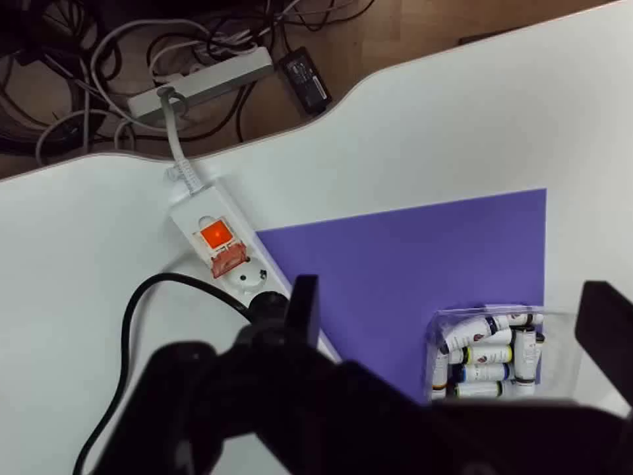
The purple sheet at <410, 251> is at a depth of 20.3 in.
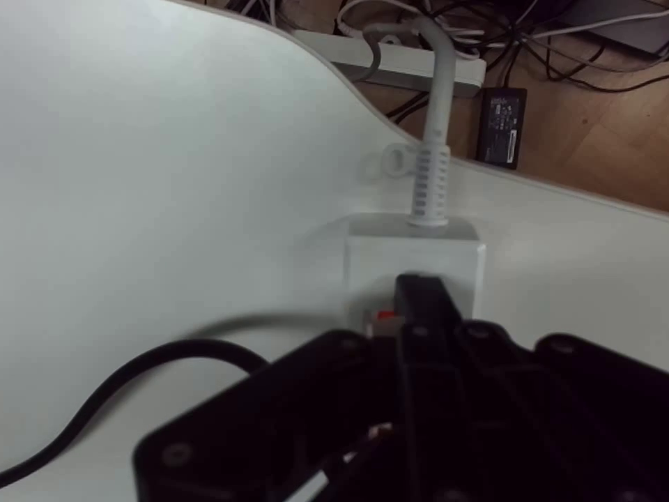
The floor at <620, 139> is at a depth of 35.6 in.
